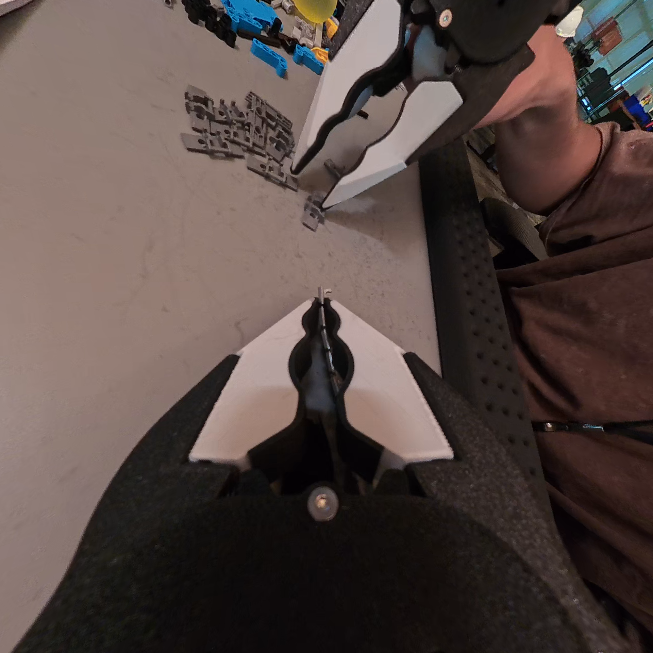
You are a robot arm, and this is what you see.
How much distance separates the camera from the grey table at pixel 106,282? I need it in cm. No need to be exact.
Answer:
12 centimetres.
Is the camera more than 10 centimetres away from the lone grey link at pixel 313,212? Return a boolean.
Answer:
True
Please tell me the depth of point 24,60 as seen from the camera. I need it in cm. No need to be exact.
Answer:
14 centimetres.
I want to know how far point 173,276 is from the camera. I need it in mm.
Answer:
140 millimetres.
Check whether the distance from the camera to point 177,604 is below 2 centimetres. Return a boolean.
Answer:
False
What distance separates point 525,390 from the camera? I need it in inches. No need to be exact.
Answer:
13 inches.
